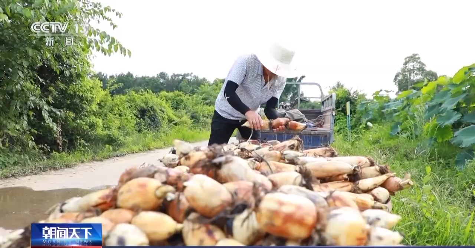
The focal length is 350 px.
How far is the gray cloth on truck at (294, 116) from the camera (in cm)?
389.6
